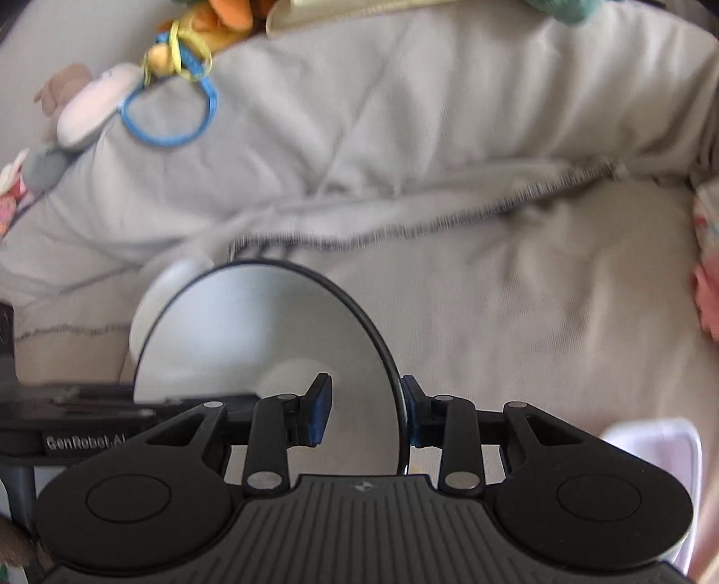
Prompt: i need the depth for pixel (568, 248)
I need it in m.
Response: 0.32 m

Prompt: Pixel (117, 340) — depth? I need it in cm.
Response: 49 cm

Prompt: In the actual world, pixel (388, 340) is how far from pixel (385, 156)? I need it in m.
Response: 0.25 m

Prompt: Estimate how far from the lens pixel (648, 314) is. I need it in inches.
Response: 10 in

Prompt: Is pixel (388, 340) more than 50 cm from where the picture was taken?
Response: No

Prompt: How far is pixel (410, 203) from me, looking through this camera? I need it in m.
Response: 0.43 m

